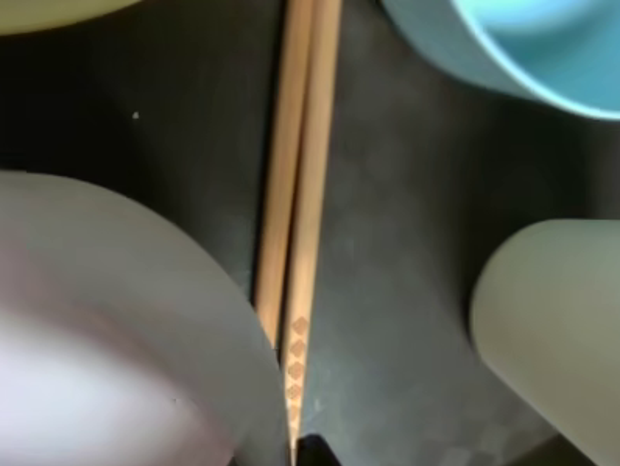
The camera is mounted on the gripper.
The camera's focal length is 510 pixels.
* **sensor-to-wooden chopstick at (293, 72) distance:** 134 mm
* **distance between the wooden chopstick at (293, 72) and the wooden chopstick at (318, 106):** 11 mm
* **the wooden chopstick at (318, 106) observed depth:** 137 mm
